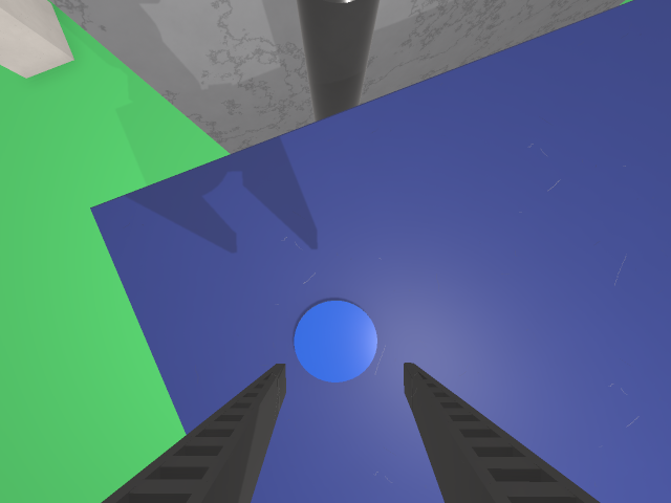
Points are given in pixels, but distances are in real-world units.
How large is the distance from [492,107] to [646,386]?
1.102 feet

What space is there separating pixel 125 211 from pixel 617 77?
51.2 cm

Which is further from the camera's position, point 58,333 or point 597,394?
point 58,333

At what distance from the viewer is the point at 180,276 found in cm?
25.0

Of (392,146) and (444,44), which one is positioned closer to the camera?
(392,146)

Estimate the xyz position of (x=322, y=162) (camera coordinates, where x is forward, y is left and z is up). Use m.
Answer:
(0.246, 0.013, 0.089)

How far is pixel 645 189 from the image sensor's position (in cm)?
25.1

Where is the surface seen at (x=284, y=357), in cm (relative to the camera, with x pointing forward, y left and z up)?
(25.5, 5.3, -11.0)

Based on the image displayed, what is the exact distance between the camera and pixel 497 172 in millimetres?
249

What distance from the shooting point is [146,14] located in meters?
0.364

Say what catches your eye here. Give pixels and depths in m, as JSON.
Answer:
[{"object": "coaster", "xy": [336, 341], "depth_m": 0.250}]

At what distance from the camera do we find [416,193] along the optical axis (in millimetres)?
249

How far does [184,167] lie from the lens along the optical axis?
3.097ft

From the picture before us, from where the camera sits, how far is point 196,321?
0.252m

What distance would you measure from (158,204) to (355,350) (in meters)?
0.248

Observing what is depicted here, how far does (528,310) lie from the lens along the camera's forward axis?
255mm

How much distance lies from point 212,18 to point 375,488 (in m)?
0.698

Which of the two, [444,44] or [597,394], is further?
[444,44]
